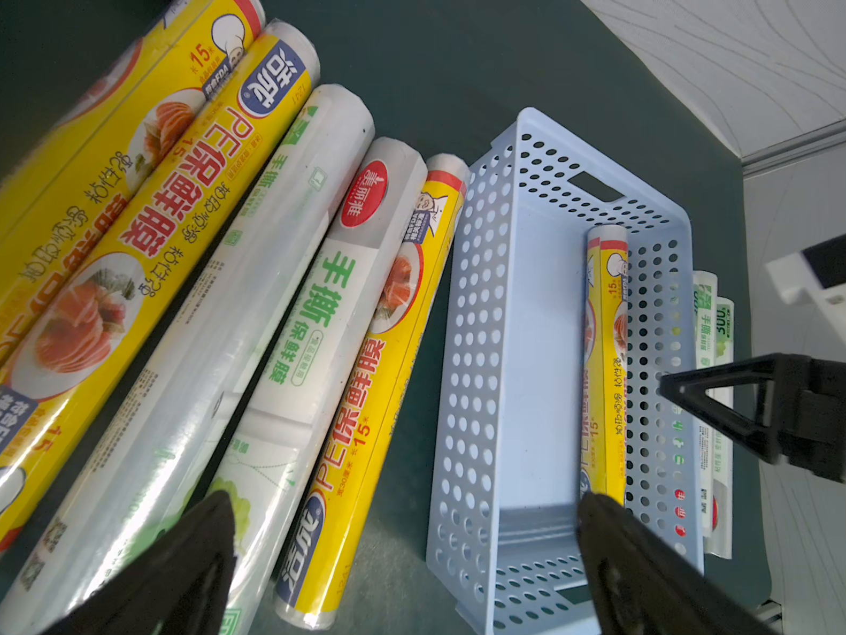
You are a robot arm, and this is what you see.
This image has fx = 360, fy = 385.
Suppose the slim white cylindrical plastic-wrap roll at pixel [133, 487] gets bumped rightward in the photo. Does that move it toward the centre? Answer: yes
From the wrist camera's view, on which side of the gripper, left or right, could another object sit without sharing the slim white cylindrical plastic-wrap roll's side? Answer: right
